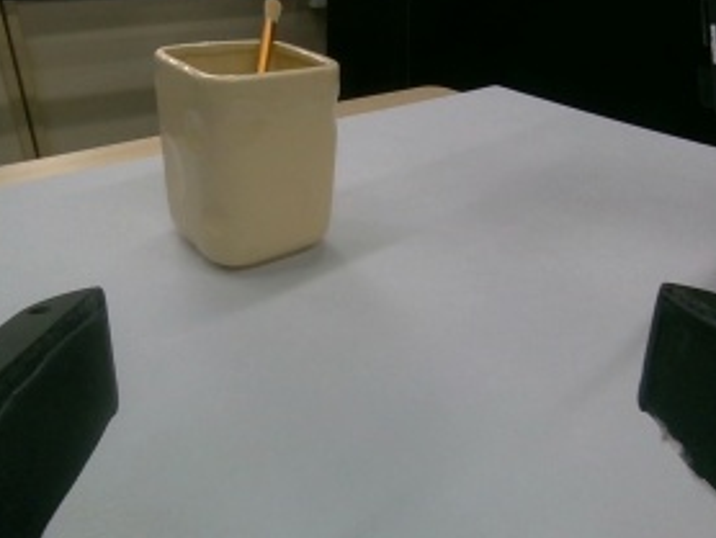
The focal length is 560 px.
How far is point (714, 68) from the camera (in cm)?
26.9
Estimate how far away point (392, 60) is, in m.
1.534
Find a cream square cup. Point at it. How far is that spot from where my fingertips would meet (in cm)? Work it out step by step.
Where the fingertips would meet: pixel (370, 307), depth ≈ 11.4 cm
Cream square cup: pixel (248, 122), depth ≈ 27.3 cm
Forward = object depth − fingertip depth = 27.3 − 11.4 = 15.9 cm
Right of the fingertips ≈ -4.6 cm
Down from the fingertips ≈ -8.0 cm
Straight-line distance = √(forward² + right² + down²) = √(15.9² + (-4.6)² + (-8.0)²) = 18.4 cm
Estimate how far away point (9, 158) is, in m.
1.385
